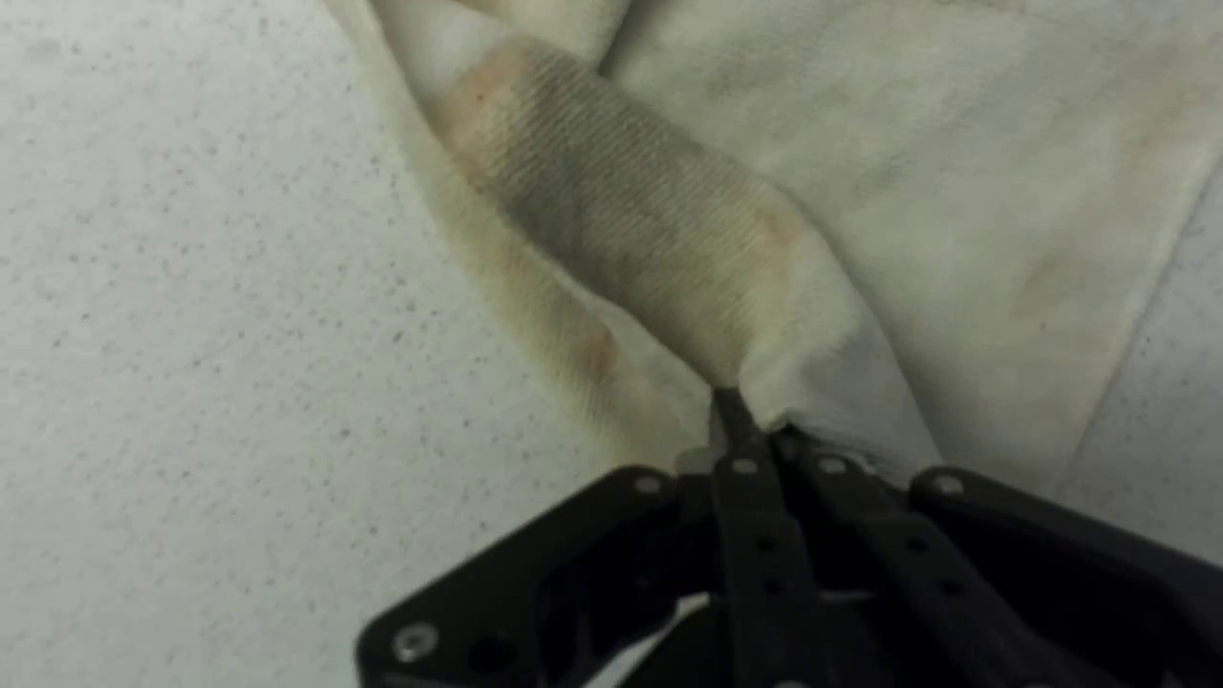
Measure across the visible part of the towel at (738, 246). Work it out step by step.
Real span ≈ 19.7 cm
Edges: (450, 246), (1171, 246)
Span in pixels = 1171 - 450 = 721 px
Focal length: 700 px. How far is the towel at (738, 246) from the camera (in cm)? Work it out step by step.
Distance from the camera = focal length · real span / span in pixels = 700 · 19.7 / 721 = 19.1 cm
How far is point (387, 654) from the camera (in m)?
0.084
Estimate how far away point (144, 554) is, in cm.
23.8
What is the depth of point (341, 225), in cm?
20.4
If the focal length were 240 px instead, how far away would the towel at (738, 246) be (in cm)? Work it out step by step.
Distance from the camera = focal length · real span / span in pixels = 240 · 19.7 / 721 = 6.6 cm
